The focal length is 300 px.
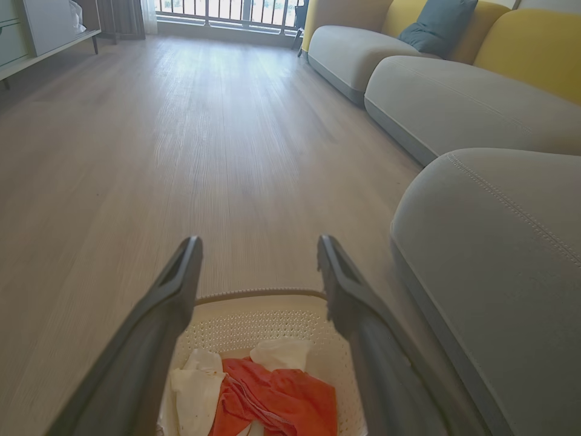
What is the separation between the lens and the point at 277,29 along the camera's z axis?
9.743 feet

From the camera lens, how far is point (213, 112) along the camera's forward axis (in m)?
1.421

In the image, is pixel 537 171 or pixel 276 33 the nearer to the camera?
pixel 537 171

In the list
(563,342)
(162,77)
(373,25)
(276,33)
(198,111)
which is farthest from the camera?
(276,33)

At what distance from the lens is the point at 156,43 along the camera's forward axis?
240.2 centimetres

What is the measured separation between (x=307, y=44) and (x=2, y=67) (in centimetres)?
214.5

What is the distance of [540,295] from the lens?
0.407m

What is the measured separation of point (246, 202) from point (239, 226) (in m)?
0.114

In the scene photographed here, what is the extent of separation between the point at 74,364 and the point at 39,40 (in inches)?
58.96

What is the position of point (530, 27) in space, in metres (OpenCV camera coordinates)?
(1.080, -0.856, 1.325)

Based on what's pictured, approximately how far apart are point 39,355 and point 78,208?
1.394ft

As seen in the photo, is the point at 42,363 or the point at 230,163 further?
the point at 230,163

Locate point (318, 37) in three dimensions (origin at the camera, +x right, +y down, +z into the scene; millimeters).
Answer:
(210, -1384, 2246)

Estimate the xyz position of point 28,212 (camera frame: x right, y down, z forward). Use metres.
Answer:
(-0.701, -0.014, 0.733)

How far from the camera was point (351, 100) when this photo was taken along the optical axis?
1814 mm

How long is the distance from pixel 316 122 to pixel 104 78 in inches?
49.32

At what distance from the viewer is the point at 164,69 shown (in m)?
1.868

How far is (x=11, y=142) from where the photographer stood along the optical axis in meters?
0.971

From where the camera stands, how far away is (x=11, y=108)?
1.157 metres

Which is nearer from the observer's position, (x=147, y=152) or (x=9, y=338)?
(x=9, y=338)

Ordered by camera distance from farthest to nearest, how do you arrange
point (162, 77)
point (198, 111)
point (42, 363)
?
point (162, 77)
point (198, 111)
point (42, 363)

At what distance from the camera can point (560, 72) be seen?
3.947 feet

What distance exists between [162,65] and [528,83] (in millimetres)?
2062
